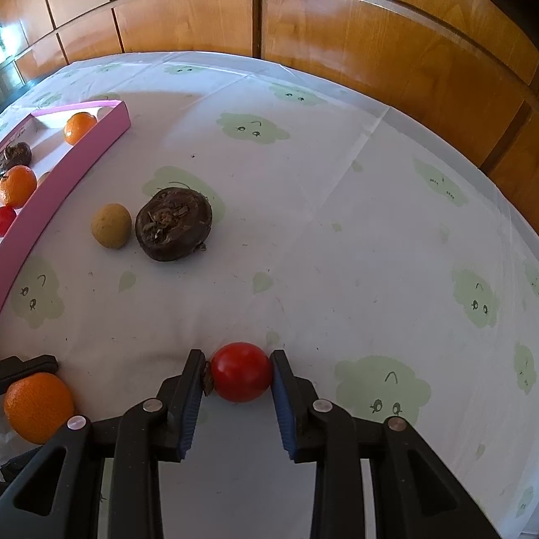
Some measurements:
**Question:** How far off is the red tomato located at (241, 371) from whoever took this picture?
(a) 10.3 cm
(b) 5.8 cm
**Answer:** a

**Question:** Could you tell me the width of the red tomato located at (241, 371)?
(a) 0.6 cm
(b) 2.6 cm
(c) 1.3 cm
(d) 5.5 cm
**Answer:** b

